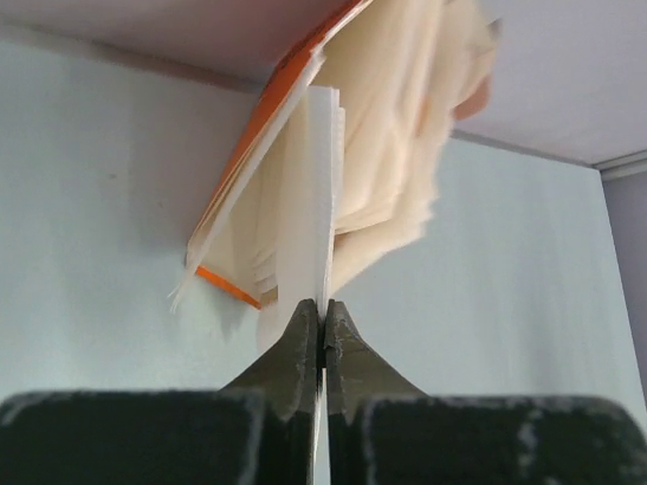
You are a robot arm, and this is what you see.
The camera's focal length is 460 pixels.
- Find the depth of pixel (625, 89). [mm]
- about 390 mm
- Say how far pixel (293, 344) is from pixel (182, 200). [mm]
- about 147 mm
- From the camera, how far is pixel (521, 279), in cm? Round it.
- about 46 cm
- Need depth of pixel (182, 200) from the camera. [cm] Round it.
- about 23 cm
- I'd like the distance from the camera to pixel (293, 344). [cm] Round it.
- about 11 cm
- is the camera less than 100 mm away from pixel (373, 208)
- no
